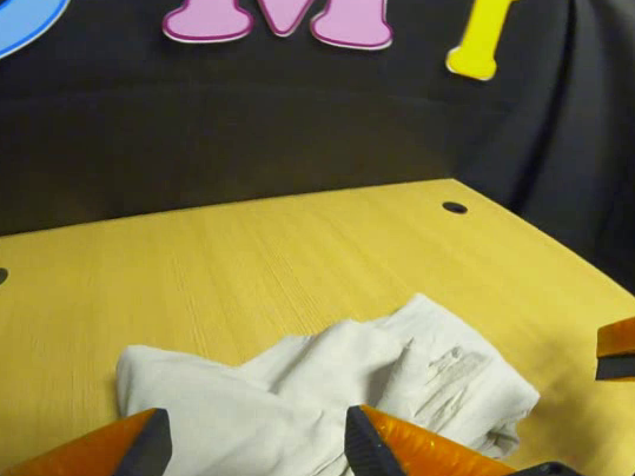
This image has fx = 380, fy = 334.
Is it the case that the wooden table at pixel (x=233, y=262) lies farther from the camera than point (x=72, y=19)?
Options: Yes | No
Yes
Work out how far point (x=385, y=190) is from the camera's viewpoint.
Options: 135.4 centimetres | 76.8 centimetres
76.8 centimetres
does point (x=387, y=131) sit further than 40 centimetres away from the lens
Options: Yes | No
Yes
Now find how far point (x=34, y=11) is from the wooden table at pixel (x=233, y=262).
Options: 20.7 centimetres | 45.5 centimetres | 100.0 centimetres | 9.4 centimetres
45.5 centimetres
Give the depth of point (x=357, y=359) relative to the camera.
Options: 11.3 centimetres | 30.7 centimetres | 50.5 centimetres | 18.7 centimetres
30.7 centimetres
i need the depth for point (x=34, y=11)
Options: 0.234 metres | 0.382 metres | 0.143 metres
0.234 metres
